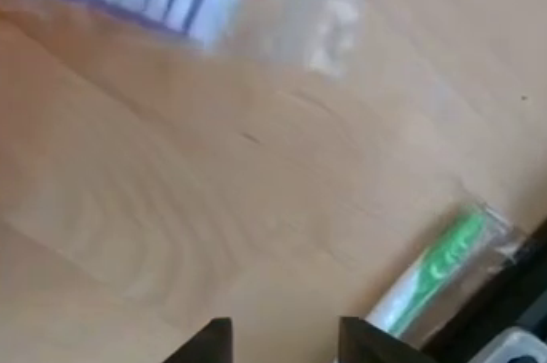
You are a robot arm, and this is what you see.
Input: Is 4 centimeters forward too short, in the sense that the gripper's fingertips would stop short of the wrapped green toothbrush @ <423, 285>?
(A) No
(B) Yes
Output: (B)
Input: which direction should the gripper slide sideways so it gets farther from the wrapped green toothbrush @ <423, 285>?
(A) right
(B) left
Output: (B)
